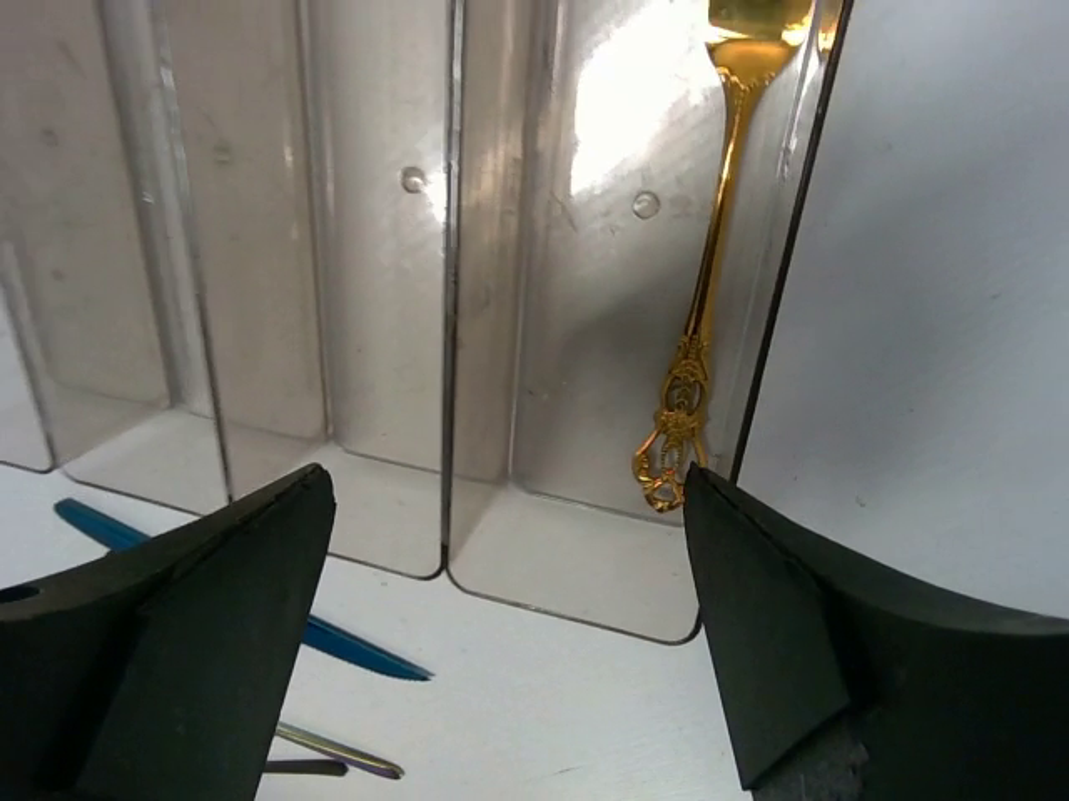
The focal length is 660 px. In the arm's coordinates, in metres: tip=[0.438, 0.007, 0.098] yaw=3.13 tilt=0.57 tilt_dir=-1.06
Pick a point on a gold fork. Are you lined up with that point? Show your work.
Gold fork: at (755, 37)
Spot straight below the gripper: (594, 363)
Offset right in the picture ≈ 0.041 m
Offset up in the picture ≈ 0.097 m
Picture right, in the arm's axes = (cos(yaw), sin(yaw)) = (cos(3.13), sin(3.13)) = (-1.000, 0.012)
Picture up, in the arm's axes = (-sin(yaw), cos(yaw)) = (-0.012, -1.000)
Move = offset right * picture right + offset up * picture up = 0.041 * (-1.000, 0.012) + 0.097 * (-0.012, -1.000) = (-0.042, -0.097) m
Target = tip + move = (0.438, 0.007) + (-0.042, -0.097) = (0.396, -0.090) m
Distance to move = sqrt((-0.042)^2 + (-0.097)^2) = 0.106 m
Lined up (within 0.02 m)? 0.106 >= 0.02, so no
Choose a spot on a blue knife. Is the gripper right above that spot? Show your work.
Blue knife: at (94, 524)
Spot straight below the gripper: (594, 363)
Offset right in the picture ≈ -0.262 m
Offset up in the picture ≈ -0.117 m
Picture right, in the arm's axes = (cos(yaw), sin(yaw)) = (cos(3.13), sin(3.13)) = (-1.000, 0.012)
Picture up, in the arm's axes = (-sin(yaw), cos(yaw)) = (-0.012, -1.000)
Move = offset right * picture right + offset up * picture up = -0.262 * (-1.000, 0.012) + (-0.117) * (-0.012, -1.000) = (0.263, 0.114) m
Target = tip + move = (0.438, 0.007) + (0.263, 0.114) = (0.701, 0.121) m
Distance to move = sqrt(0.263^2 + 0.114^2) = 0.287 m
Lined up (within 0.02 m)? 0.287 >= 0.02, so no
